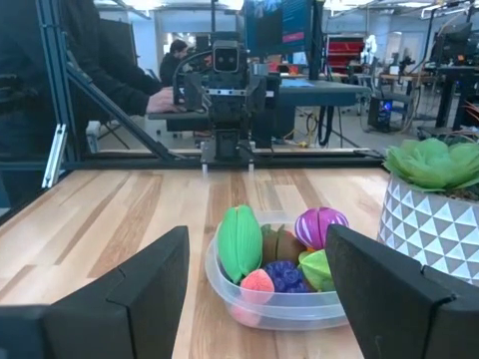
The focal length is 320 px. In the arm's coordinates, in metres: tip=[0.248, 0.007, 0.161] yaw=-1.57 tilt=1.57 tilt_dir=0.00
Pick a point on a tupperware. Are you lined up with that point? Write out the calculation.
Tupperware: pixel (278, 301)
Spot straight below the gripper: below the image
Gap right in the image ≈ 0.041 m
Gap up in the image ≈ 0.131 m
Image right, in the arm's axes = (cos(yaw), sin(yaw)) = (cos(-1.57), sin(-1.57)) = (0.001, -1.000)
Image up, in the arm's axes = (-sin(yaw), cos(yaw)) = (1.000, 0.001)
Move = gap right × image right + gap up × image up = 0.041 × (0.001, -1.000) + 0.131 × (1.000, 0.001) = (0.131, -0.041) m
New position = tip + move = (0.248, 0.007) + (0.131, -0.041) = (0.379, -0.034) m
Distance to move = √(0.131² + (-0.041)²) = 0.137 m
Lined up (within 0.02 m)? 0.137 ≥ 0.02, so no
